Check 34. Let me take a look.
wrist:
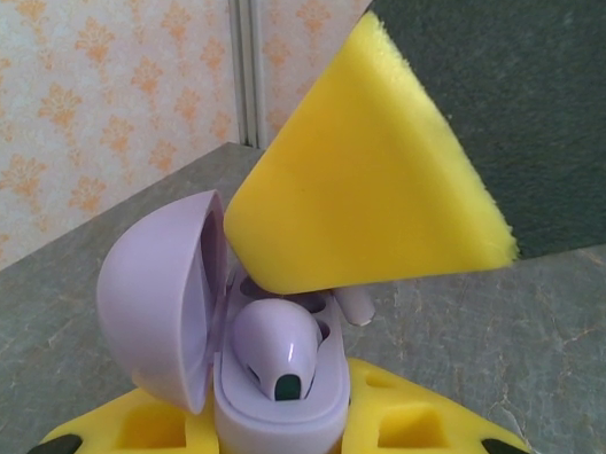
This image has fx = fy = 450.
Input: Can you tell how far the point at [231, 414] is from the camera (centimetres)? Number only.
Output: 6.2
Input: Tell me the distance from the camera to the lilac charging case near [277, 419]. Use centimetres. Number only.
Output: 6.1
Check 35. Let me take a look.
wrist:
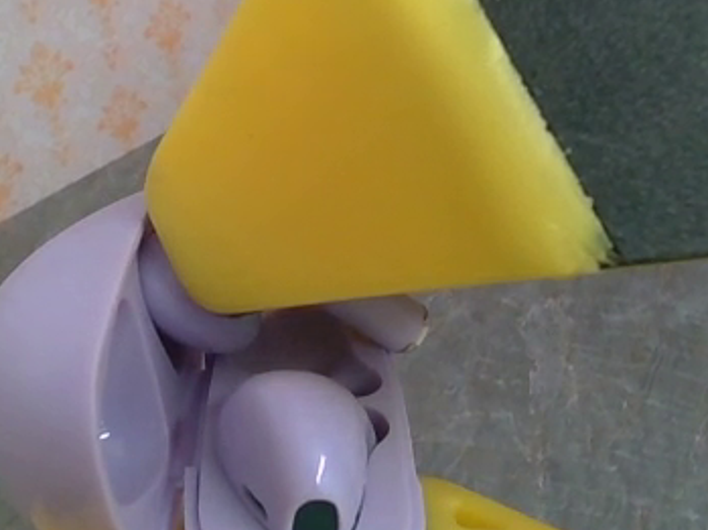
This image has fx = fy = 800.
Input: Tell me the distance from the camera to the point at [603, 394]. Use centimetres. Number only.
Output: 47.7
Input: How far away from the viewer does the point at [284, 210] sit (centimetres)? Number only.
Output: 6.3
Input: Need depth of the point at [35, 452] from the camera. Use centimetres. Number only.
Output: 5.9
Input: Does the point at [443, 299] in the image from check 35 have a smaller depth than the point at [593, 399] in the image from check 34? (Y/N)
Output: N
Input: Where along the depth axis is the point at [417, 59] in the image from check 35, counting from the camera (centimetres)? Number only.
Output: 5.4
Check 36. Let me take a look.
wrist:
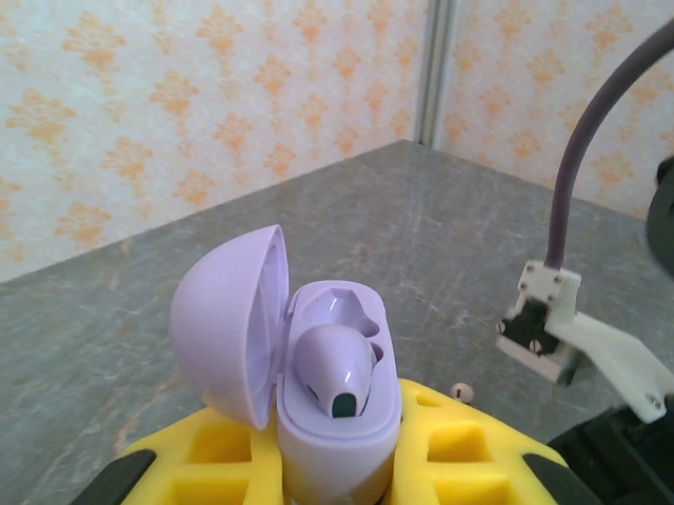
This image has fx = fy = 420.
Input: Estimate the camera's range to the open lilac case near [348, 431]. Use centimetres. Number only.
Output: 5.9
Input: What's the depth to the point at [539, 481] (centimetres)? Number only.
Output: 5.5
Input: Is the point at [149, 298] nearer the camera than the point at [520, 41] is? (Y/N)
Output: Y
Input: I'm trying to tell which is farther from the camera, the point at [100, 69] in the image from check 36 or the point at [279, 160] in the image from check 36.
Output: point at [279, 160] in the image from check 36
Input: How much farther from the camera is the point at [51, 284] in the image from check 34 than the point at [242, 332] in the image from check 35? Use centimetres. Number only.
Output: 41.8
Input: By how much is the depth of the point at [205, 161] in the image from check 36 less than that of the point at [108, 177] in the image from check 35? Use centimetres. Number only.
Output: 11.6
